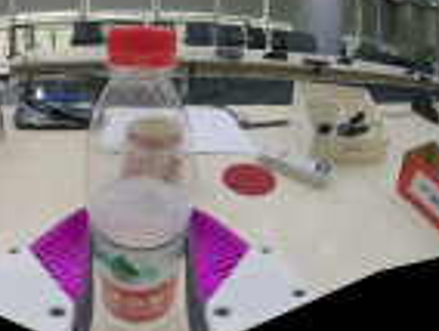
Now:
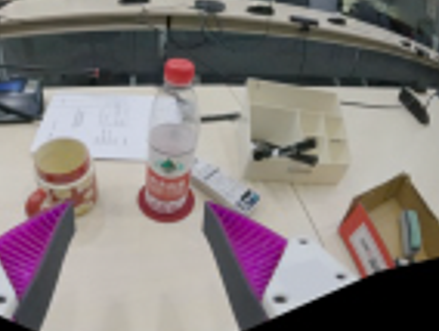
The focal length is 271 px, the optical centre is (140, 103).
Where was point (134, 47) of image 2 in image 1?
hidden
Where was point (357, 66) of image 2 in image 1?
hidden
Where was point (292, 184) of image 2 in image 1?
[348, 162]
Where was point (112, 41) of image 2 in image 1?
hidden
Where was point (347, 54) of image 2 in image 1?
hidden
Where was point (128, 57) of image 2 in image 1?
hidden
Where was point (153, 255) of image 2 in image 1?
[255, 221]
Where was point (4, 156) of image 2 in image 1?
[66, 152]
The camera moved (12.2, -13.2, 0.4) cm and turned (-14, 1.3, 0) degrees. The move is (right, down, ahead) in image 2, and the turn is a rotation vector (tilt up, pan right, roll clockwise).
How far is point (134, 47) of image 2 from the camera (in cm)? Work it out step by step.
Same point in image 1: hidden, so can't triangulate
Depth ≈ 201.3 cm
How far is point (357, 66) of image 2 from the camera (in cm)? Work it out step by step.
Same point in image 1: hidden, so can't triangulate
Depth ≈ 221.0 cm
